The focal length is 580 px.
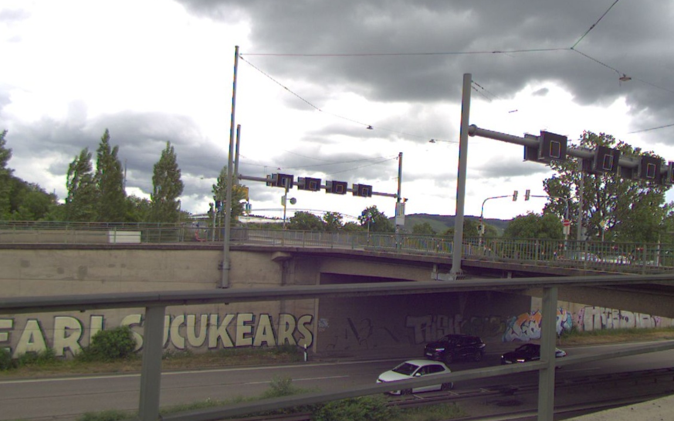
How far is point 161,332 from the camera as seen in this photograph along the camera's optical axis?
33129 mm

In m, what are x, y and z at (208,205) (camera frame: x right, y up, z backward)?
(-10.58, 0.36, -47.33)

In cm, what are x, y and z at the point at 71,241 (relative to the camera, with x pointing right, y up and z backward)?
(-1426, -163, -3067)

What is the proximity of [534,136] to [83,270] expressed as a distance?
79.7 feet

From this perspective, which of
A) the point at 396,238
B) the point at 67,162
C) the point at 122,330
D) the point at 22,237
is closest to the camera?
the point at 396,238

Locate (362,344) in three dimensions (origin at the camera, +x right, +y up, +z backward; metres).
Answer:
(1.80, -8.98, -39.95)

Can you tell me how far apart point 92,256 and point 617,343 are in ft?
135

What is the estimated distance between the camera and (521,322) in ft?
162

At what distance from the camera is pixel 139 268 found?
3262 cm

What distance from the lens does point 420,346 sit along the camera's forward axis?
1616 inches

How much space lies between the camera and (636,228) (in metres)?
79.6

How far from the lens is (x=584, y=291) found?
21722 mm

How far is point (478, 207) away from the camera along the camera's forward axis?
61.3m

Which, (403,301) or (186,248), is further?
(403,301)

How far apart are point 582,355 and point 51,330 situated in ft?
113

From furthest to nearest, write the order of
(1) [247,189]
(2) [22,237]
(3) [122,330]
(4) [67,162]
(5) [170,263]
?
1. (1) [247,189]
2. (4) [67,162]
3. (2) [22,237]
4. (5) [170,263]
5. (3) [122,330]

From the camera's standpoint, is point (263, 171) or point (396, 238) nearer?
point (396, 238)

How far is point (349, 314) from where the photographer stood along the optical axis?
39.4 m

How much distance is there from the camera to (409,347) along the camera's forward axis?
4031 centimetres

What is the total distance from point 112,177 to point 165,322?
19045 millimetres

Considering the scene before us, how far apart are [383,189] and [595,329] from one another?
2492 centimetres

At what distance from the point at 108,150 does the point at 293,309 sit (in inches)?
878

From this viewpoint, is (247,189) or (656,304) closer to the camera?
(656,304)
